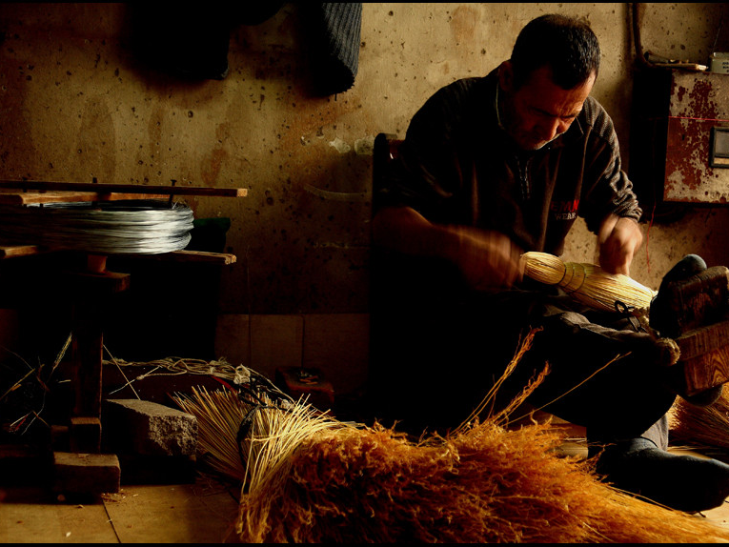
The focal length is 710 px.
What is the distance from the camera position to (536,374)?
2395mm

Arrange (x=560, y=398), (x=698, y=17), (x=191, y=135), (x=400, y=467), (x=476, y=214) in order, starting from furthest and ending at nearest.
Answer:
(x=698, y=17), (x=191, y=135), (x=476, y=214), (x=560, y=398), (x=400, y=467)

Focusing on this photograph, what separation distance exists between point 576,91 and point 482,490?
136 cm

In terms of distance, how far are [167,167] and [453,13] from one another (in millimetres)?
1605

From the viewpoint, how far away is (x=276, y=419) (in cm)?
222

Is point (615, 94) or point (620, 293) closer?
point (620, 293)

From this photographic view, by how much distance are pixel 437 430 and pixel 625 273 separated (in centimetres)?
91

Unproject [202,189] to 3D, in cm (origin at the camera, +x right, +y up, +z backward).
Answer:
(-56, 29, -245)

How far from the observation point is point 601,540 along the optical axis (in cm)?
186

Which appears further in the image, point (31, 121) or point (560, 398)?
point (31, 121)

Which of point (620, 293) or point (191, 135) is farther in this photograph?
point (191, 135)

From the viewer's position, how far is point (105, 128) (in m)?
3.20

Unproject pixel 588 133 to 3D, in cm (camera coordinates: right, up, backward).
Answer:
(88, 55, -275)

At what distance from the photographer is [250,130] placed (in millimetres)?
3369

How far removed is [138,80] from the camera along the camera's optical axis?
3.21 m

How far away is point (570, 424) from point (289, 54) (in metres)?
2.18

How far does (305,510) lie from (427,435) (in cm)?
101

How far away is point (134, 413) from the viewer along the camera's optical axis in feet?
7.77

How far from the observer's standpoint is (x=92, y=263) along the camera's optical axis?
2.39 m

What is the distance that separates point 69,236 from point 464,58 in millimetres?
2200

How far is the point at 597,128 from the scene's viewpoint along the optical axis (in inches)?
110

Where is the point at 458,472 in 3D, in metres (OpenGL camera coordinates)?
(0.25, -0.53, -1.87)

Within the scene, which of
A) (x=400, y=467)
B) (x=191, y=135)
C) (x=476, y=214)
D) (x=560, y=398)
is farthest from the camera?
(x=191, y=135)
